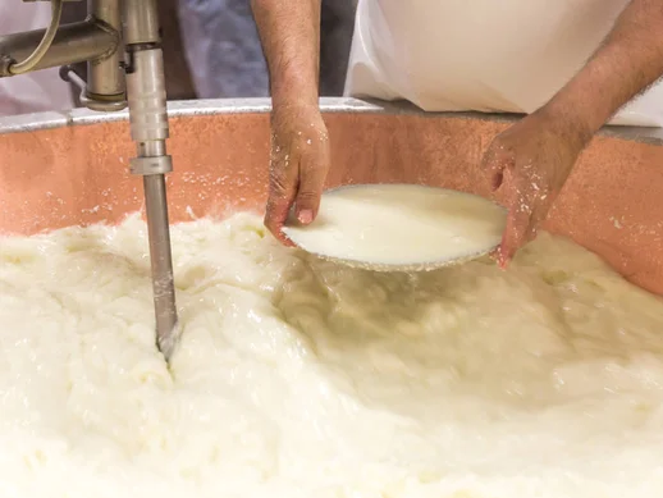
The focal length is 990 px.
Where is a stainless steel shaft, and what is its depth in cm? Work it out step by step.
Position in the image: (161, 264)
Edge pixels: (154, 176), (168, 359)
Span in pixels = √((168 - 154)² + (359 - 176)²) = 184 px
Physical span ≈ 22.0 cm
Depth = focal length × physical span / span in pixels = 990 × 22.0 / 184 = 118.4 cm
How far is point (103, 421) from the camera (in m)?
1.12
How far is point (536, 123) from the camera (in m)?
1.19
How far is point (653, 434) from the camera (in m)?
1.15
